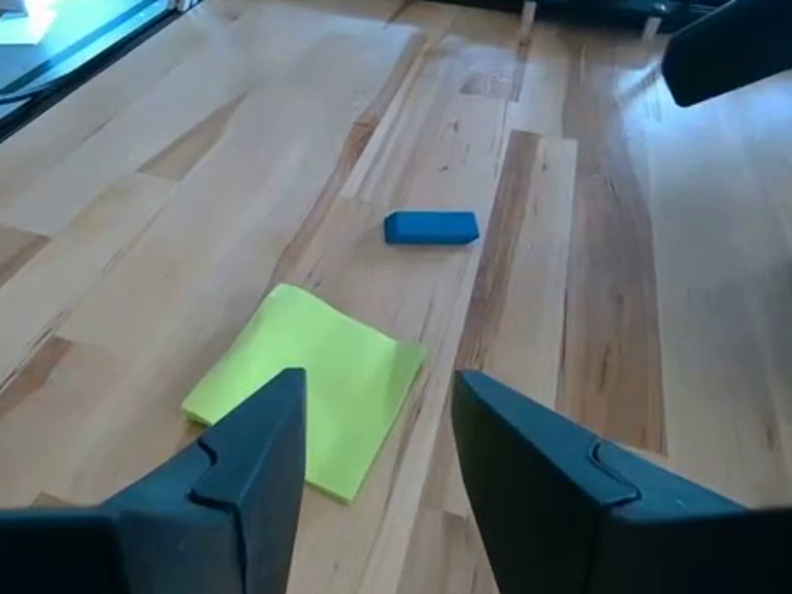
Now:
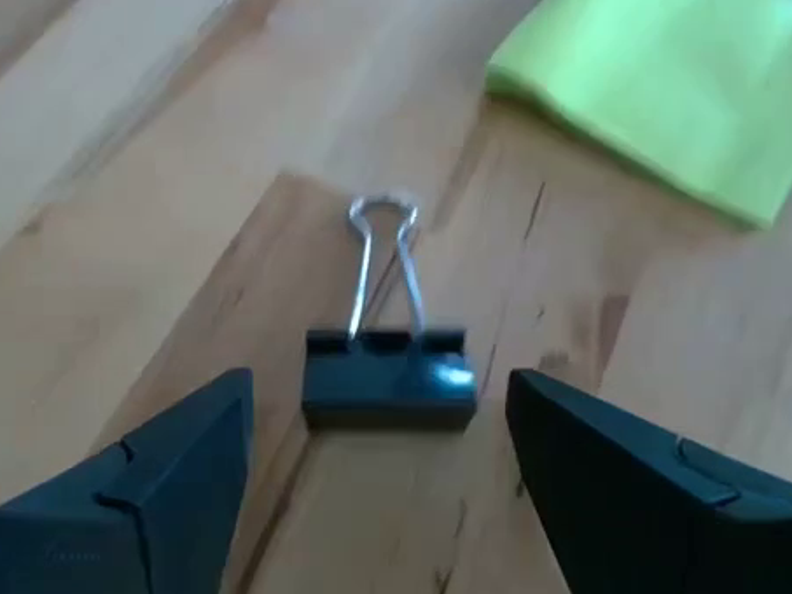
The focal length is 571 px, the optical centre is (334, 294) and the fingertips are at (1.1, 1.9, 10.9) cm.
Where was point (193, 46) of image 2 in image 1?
out of view
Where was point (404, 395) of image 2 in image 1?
out of view
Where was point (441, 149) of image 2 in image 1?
[150, 466]
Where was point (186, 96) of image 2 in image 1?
out of view
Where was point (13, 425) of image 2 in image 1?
out of view
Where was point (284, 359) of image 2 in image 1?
out of view
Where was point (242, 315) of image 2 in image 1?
out of view
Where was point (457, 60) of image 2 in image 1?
[162, 406]
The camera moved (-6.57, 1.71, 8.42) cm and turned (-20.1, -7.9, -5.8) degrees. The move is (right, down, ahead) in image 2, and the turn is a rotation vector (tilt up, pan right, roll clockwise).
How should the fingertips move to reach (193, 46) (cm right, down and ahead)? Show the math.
Same point in image 1: out of view, so can't triangulate
Estimated depth ~ 15.9 cm
Right of the camera = (x - centre x) * depth / focal length = (193 - 334) * 15.9 / 571 = -3.9 cm
Down from the camera = (y - centre y) * depth / focal length = (46 - 294) * 15.9 / 571 = -6.9 cm
Offset = (right, down, depth) - fingertips = (-3.9, -6.9, 15.9) - (1.1, 1.9, 10.9) = (-5.0, -8.8, 5.0) cm
Between the fingers? no
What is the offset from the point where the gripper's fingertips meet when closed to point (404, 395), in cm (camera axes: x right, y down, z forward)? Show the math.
Same point in image 1: out of view, so can't triangulate
Estimated depth ~ 10.9 cm
Right of the camera = (x - centre x) * depth / focal length = (404 - 334) * 10.9 / 571 = 1.3 cm
Down from the camera = (y - centre y) * depth / focal length = (395 - 294) * 10.9 / 571 = 1.9 cm
Offset = (right, down, depth) - fingertips = (1.3, 1.9, 10.9) - (1.1, 1.9, 10.9) = (0.2, 0.0, 0.0) cm
Between the fingers? yes
